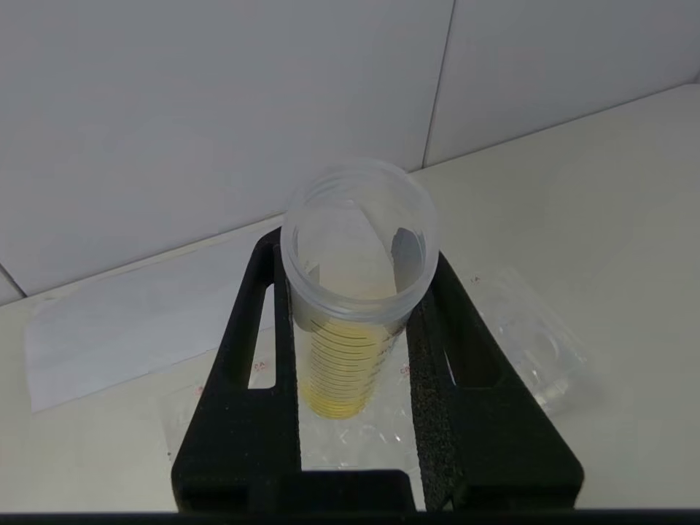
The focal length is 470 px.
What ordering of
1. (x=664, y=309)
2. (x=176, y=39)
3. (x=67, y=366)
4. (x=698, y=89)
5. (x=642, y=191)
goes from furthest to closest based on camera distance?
1. (x=698, y=89)
2. (x=642, y=191)
3. (x=664, y=309)
4. (x=67, y=366)
5. (x=176, y=39)

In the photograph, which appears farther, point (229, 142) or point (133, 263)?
point (133, 263)

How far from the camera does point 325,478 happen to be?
0.207 ft

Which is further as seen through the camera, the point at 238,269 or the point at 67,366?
the point at 238,269

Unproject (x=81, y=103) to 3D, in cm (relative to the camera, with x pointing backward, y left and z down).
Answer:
(-29.5, 17.9, -10.6)

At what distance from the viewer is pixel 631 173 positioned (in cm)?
51.2

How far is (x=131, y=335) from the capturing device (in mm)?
357

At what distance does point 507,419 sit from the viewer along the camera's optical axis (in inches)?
2.93

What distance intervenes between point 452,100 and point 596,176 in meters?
0.175

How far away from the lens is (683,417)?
343mm

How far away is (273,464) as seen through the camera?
6.7cm

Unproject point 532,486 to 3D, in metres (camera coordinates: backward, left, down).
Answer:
(-0.065, -0.024, 0.030)

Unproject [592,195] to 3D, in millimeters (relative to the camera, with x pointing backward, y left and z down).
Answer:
(-485, -237, -66)

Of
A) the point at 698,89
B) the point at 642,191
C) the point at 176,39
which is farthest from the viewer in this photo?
the point at 698,89

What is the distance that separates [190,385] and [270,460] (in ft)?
0.972

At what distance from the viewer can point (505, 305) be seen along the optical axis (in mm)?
396

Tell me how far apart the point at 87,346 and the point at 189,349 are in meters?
0.081

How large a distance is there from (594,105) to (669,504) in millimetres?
437

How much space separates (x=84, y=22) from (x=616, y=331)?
1.417 feet

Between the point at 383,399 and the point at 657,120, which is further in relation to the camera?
the point at 657,120

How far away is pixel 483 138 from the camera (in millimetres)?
521

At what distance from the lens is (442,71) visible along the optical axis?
42.9 centimetres

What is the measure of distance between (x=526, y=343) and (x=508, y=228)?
121 millimetres
